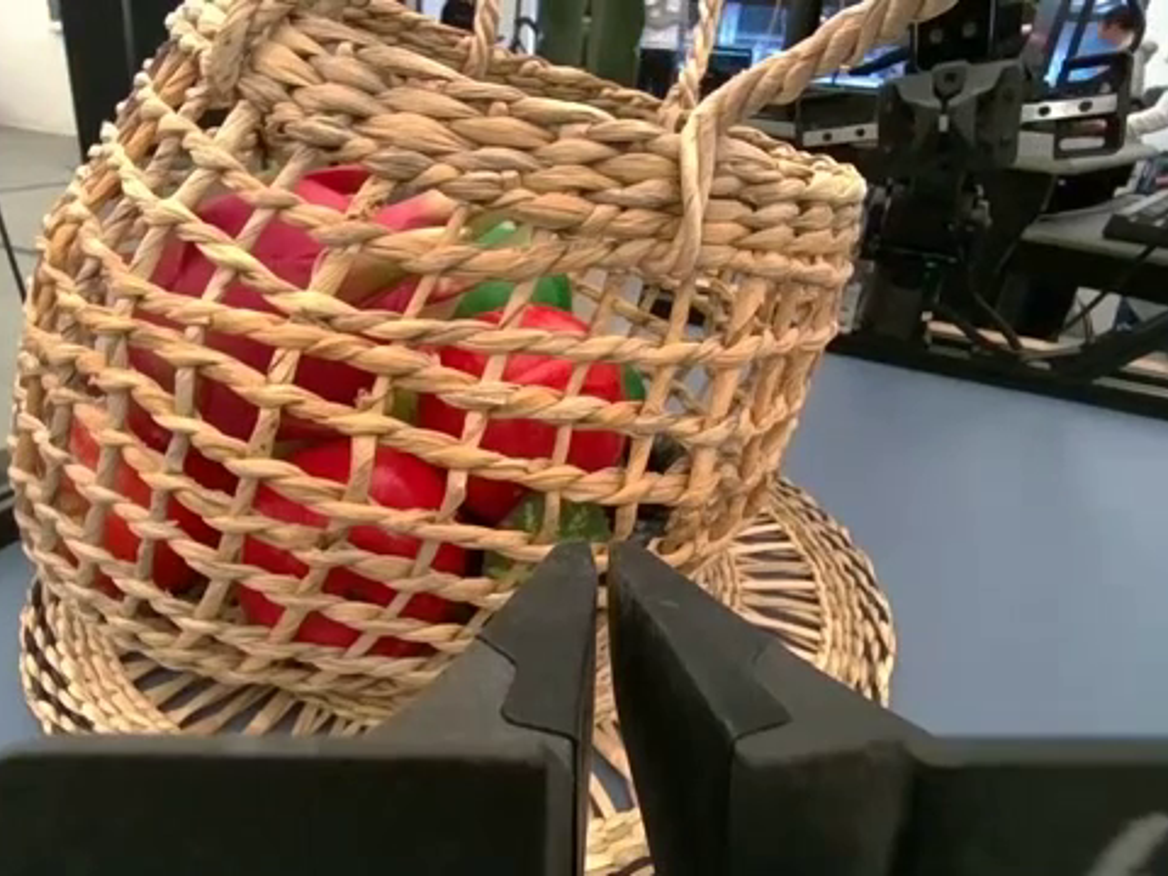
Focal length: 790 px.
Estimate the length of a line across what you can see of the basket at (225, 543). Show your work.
Real size: about 28.7 cm
Edges: (18, 360), (816, 360)
Apparent size = 816 - 18 = 798 px
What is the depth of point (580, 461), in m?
0.237
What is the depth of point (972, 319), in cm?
68.2
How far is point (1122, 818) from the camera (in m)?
0.034
